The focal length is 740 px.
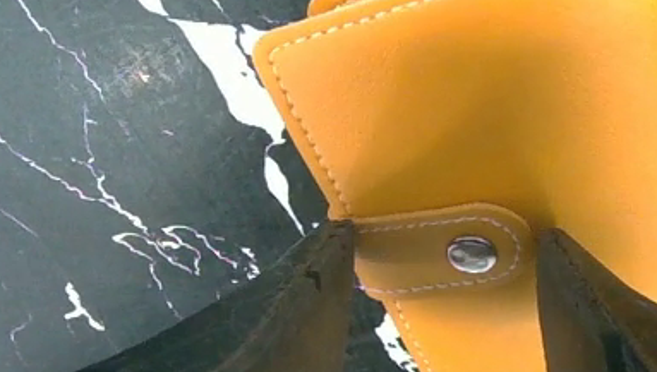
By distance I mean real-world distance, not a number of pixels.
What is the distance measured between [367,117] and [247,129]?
3.7 cm

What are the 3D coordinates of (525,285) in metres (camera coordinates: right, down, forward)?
(0.041, 0.021, 0.150)

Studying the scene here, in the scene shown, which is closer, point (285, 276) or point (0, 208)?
point (285, 276)

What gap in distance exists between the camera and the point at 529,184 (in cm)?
13.6

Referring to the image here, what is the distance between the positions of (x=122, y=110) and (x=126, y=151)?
0.41 inches

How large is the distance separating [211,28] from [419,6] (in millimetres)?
49

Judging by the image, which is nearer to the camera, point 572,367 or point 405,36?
point 572,367

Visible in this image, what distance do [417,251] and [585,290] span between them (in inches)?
1.95

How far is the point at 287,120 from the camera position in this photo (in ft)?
0.461

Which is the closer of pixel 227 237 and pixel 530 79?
pixel 530 79

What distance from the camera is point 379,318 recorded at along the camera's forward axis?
0.188 m

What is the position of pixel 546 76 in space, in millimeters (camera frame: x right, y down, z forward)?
(37, -19, 123)

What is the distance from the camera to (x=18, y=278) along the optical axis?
201mm

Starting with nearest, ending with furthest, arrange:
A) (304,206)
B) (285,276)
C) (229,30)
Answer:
1. (285,276)
2. (229,30)
3. (304,206)

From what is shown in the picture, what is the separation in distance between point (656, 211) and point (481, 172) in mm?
35

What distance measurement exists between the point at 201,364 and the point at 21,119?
0.108 m

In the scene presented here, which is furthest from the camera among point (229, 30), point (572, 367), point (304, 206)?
point (304, 206)

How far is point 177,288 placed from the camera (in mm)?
193

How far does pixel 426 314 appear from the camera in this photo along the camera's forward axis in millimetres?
160

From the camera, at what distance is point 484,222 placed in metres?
0.139

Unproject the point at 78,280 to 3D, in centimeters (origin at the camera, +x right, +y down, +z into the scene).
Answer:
(-6.1, 2.3, 19.7)

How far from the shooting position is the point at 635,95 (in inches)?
4.80

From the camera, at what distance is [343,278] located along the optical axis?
0.133 metres
